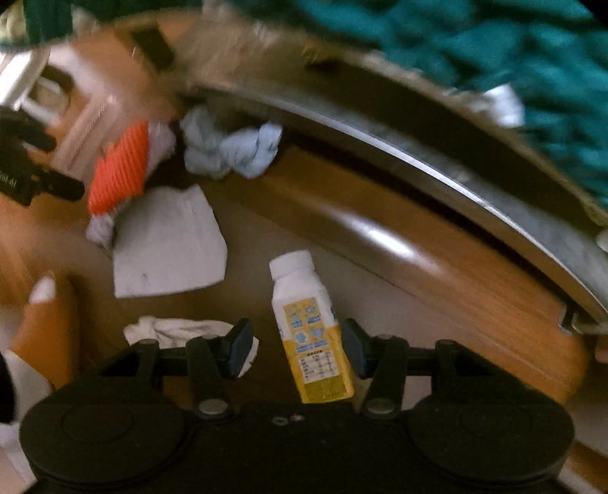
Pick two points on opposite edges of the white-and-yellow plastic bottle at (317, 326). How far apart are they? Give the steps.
Actual size ≈ 4.3 cm
Edge pixels: (281, 337), (337, 320)
Size in pixels = √((337 − 281)² + (337 − 320)²) = 59 px
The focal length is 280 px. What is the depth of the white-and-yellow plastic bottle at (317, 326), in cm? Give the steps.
Depth = focal length × actual size ÷ size in pixels = 280 × 4.3 ÷ 59 = 20.4 cm
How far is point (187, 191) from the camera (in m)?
0.292
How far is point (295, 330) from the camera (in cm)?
20.3
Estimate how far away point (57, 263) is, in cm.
31.2
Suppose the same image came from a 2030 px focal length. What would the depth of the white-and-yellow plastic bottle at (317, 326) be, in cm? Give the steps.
Depth = focal length × actual size ÷ size in pixels = 2030 × 4.3 ÷ 59 = 147.9 cm
